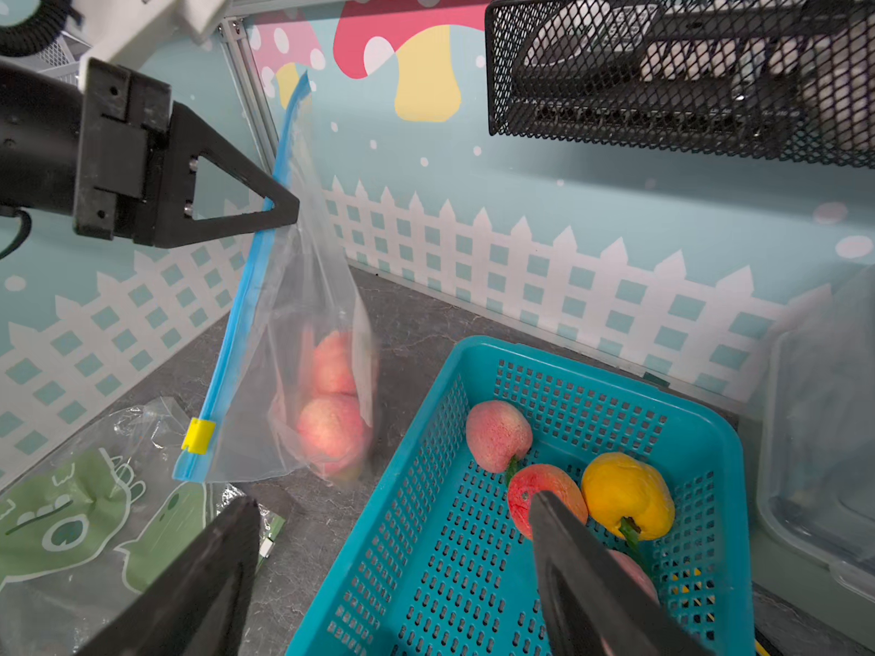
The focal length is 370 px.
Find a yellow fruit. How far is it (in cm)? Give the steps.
Pixel: (624, 486)
Edges: (612, 533), (644, 464)
Span in the image = sqrt((644 - 612)^2 + (533 - 464)^2) = 76 px
Actual span: about 6.8 cm
Depth = focal length * actual span / span in the image = 370 * 6.8 / 76 = 33.1 cm
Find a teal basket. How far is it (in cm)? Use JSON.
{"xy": [430, 589], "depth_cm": 36.0}
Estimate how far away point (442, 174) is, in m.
0.555
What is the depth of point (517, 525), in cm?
35.7
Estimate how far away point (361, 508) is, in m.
0.424
